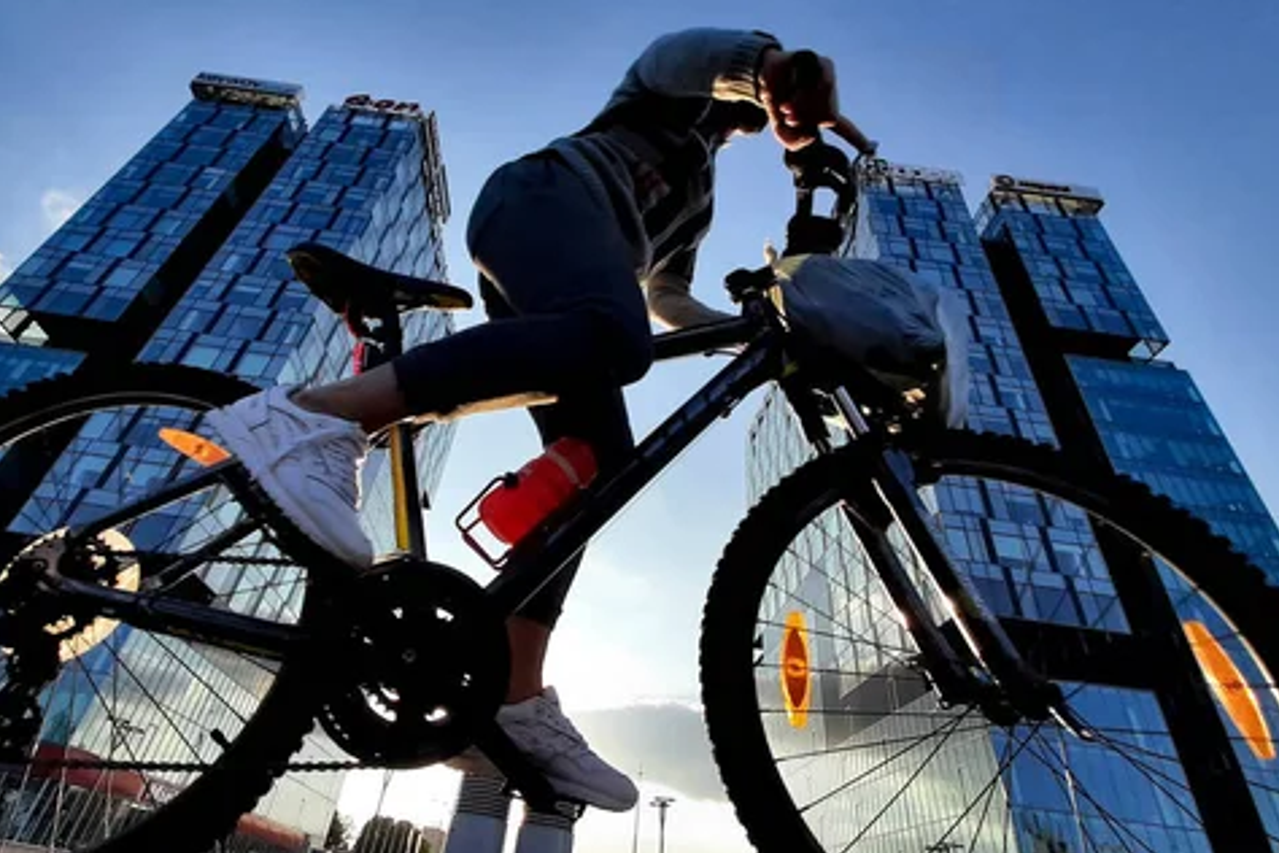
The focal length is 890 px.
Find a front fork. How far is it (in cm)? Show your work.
Pixel: (970, 616)
Edges: (805, 390), (1018, 719)
Size in the image = √((1018 − 805)² + (719 − 390)²) = 392 px
Real size ≈ 47.0 cm
Distance = focal length × real size ÷ size in the image = 890 × 47.0 ÷ 392 = 106.7 cm
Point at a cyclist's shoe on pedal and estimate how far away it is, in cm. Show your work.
Pixel: (557, 754)
Edges: (497, 724), (635, 797)
Size in the image = √((635 − 497)² + (797 − 724)²) = 156 px
Real size ≈ 19.0 cm
Distance = focal length × real size ÷ size in the image = 890 × 19.0 ÷ 156 = 108.4 cm
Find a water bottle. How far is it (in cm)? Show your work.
Pixel: (538, 489)
Edges: (487, 527), (589, 449)
Size in the image = √((589 − 487)² + (527 − 449)²) = 128 px
Real size ≈ 15.5 cm
Distance = focal length × real size ÷ size in the image = 890 × 15.5 ÷ 128 = 107.8 cm
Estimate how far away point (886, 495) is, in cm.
110.4
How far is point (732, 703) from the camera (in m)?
0.977
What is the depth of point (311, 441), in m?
0.917
